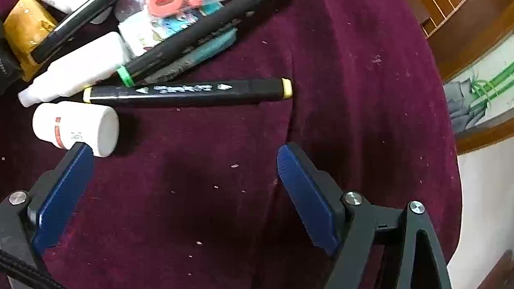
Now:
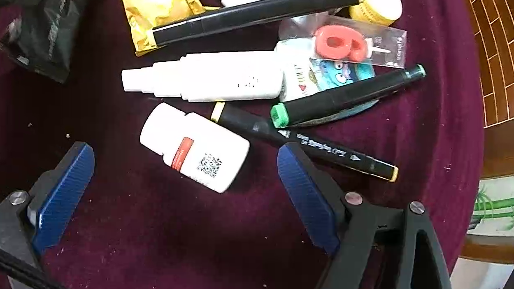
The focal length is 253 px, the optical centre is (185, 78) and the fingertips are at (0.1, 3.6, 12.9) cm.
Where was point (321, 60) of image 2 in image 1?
[162, 20]
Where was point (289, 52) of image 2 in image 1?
[131, 27]
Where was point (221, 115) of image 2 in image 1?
[90, 96]
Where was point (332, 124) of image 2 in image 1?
[198, 67]
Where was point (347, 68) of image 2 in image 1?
[192, 15]
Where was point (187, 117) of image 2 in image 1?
[58, 105]
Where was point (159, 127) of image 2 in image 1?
[42, 121]
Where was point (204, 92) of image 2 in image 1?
[68, 84]
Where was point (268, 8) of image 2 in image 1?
[96, 2]
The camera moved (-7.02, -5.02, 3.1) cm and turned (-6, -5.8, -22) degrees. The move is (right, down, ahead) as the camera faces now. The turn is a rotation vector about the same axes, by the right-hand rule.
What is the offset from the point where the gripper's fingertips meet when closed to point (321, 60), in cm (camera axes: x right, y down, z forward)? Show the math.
Same point in image 1: (162, 20)
Lens distortion: too large to triangulate
Depth by eye ≈ 15.3 cm
Right of the camera ≈ 9.2 cm
Down from the camera ≈ -1.2 cm
Offset = (right, down, depth) - fingertips = (9.2, -1.2, 15.3) - (0.1, 3.6, 12.9) = (9.1, -4.8, 2.4) cm
Would the fingertips close on that exact spot? no
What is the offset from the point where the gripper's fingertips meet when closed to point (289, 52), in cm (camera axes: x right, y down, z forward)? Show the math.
Same point in image 1: (131, 27)
Lens distortion: too large to triangulate
Depth by eye ≈ 15.4 cm
Right of the camera ≈ 6.8 cm
Down from the camera ≈ -1.7 cm
Offset = (right, down, depth) - fingertips = (6.8, -1.7, 15.4) - (0.1, 3.6, 12.9) = (6.7, -5.3, 2.5) cm
Would the fingertips close on that exact spot? no
